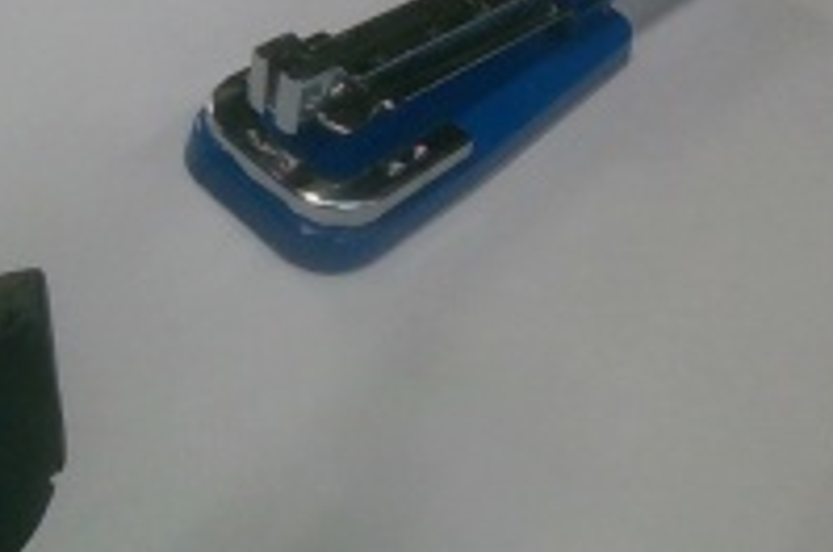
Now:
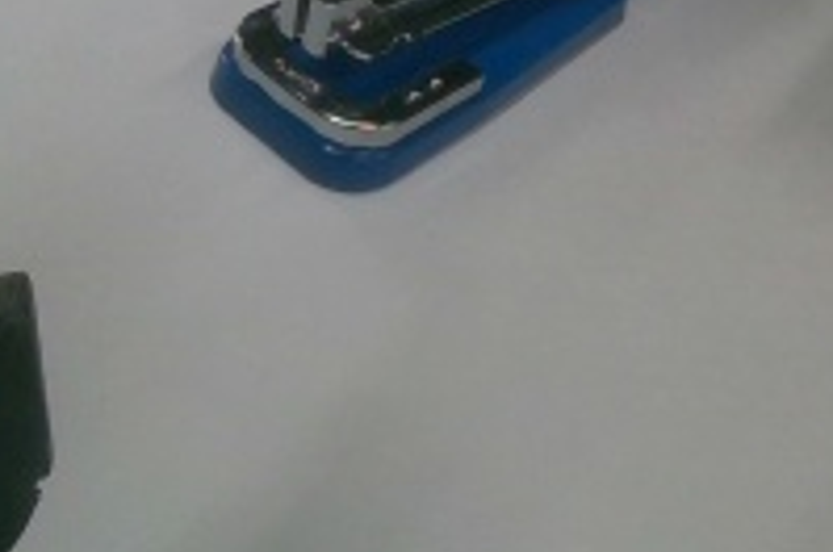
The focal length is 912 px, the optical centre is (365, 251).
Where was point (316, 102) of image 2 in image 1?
[291, 180]
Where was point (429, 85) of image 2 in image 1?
[413, 154]
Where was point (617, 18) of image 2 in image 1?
[621, 61]
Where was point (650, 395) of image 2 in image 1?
[650, 498]
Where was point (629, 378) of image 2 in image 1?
[628, 479]
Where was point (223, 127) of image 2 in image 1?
[198, 199]
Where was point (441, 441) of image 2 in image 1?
out of view
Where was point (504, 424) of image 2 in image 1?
[489, 538]
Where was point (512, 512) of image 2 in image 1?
out of view
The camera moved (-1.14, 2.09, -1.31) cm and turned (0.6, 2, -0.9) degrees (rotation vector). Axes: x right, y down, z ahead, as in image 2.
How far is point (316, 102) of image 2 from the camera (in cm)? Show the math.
In image 1: (291, 180)
Lens distortion: small
Corrected for the turn = (291, 180) rotated by (-0.6, -2, 0.9) degrees = (260, 188)
Disparity in y = 188 − 102 = 86 px
Pixels from centre = 188 − 251 = -63 px
Depth = (focal length × move down − pixels from centre × move ahead) ÷ disparity = (912 × 2.09 − (-63) × (-1.31)) ÷ 86 = (1906.08 − 82.53) ÷ 86 = 1823.55 ÷ 86 = 21.2 cm
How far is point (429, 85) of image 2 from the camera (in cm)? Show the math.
In image 1: (413, 154)
Lens distortion: small
Corrected for the turn = (413, 154) rotated by (-0.6, -2, 0.9) degrees = (383, 164)
Disparity in y = 164 − 85 = 79 px
Pixels from centre = 164 − 251 = -87 px
Depth = (focal length × move down − pixels from centre × move ahead) ÷ disparity = (912 × 2.09 − (-87) × (-1.31)) ÷ 79 = (1906.08 − 113.97) ÷ 79 = 1792.11 ÷ 79 = 22.7 cm
